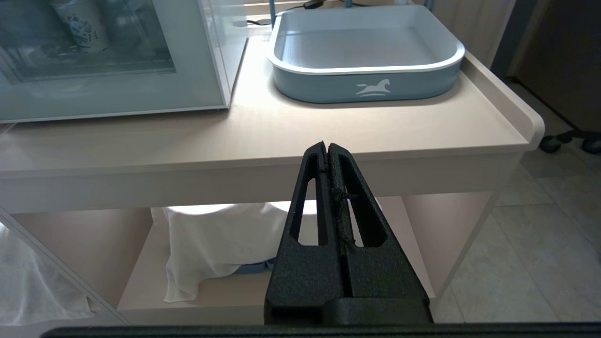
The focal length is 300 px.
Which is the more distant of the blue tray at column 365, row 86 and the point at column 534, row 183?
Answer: the point at column 534, row 183
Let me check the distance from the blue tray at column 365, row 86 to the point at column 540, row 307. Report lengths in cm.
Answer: 118.5 centimeters
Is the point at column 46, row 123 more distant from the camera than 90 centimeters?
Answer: no
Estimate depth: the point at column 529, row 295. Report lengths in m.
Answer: 1.152 meters
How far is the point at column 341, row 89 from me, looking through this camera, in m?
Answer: 0.499 meters
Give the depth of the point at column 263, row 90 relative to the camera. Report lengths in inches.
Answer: 21.9 inches
